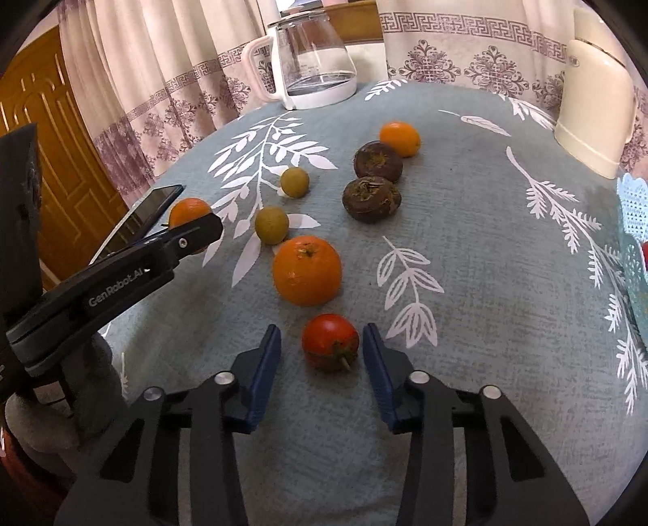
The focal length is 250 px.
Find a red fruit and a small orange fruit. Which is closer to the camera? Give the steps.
Red fruit: at (329, 340), depth ≈ 10.6 cm
Small orange fruit: at (401, 136), depth ≈ 20.0 cm
Comparison: 10.6 < 20.0
Closer: red fruit
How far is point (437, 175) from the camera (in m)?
0.191
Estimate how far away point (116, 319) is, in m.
0.169
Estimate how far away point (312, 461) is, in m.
0.088
